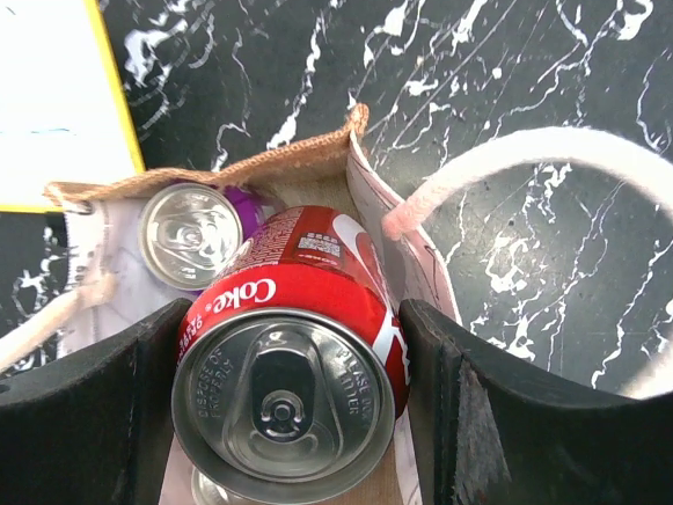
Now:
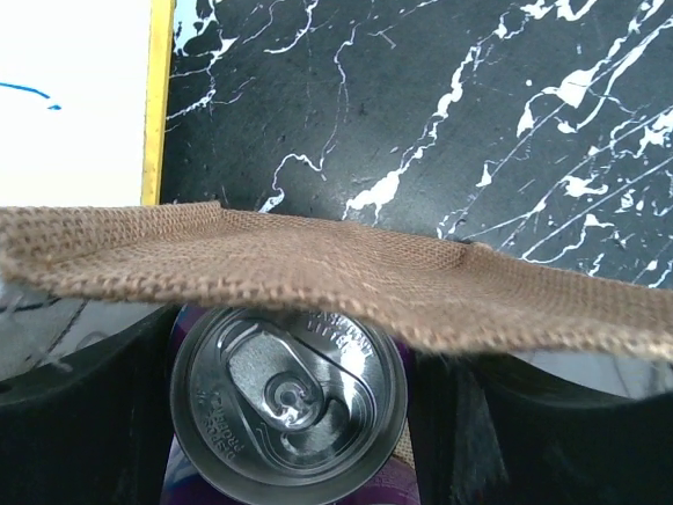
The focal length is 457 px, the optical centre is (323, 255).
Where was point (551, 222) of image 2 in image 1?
[406, 117]
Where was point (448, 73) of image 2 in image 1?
[307, 41]
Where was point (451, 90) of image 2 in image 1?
[312, 52]
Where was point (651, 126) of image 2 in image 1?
[456, 30]
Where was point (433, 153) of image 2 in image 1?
[313, 96]
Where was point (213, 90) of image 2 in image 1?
[167, 102]
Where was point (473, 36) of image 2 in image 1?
[316, 12]
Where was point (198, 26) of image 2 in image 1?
[147, 65]
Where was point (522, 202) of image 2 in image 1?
[382, 109]
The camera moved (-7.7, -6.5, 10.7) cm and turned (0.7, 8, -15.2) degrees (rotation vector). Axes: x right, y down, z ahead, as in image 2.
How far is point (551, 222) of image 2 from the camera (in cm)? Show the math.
In image 1: (406, 117)
Lens distortion: small
Corrected for the turn = (406, 117) rotated by (-0.7, -8, 15.2) degrees = (373, 143)
Shift in x = 373 - 551 = -178 px
Pixels from centre = 373 - 323 = 50 px
Depth = (focal length · move right - pixels from centre · move ahead) / shift = (457 · (-7.7) - 50 · 10.7) / (-178) = (-3518.9 - 535) / (-178) = -4053.9 / (-178) = 22.8 cm
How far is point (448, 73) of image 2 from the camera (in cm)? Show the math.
In image 1: (307, 41)
Lens distortion: small
Corrected for the turn = (307, 41) rotated by (-0.7, -8, 15.2) degrees = (300, 41)
Shift in x = 300 - 448 = -148 px
Pixels from centre = 300 - 323 = -23 px
Depth = (focal length · move right - pixels from centre · move ahead) / shift = (457 · (-7.7) - (-23) · 10.7) / (-148) = (-3518.9 - (-246.1)) / (-148) = -3272.8 / (-148) = 22.1 cm
